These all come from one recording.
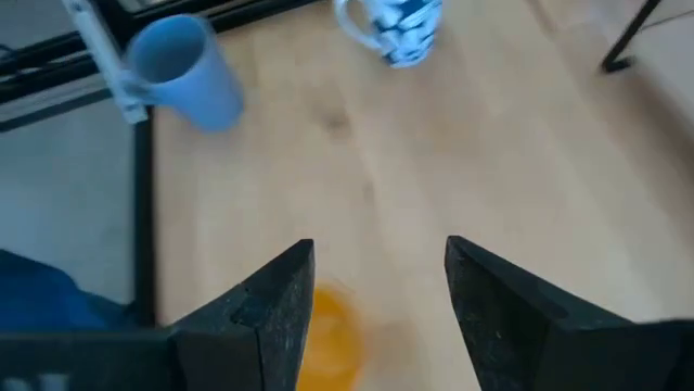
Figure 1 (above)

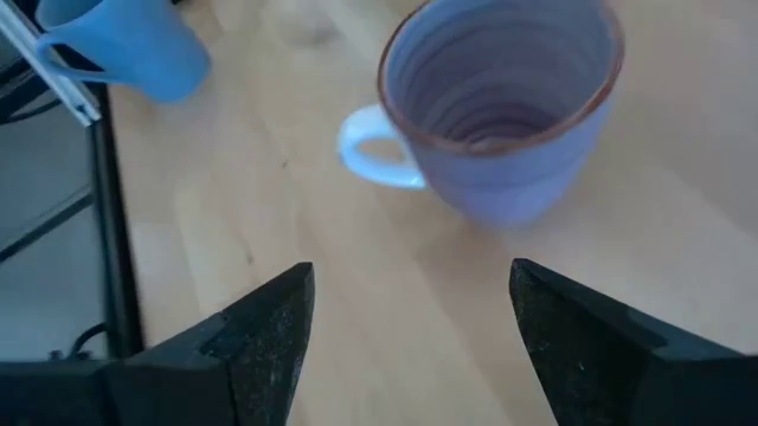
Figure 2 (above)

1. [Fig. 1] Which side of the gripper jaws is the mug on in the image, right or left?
left
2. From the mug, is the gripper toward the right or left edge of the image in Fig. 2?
left
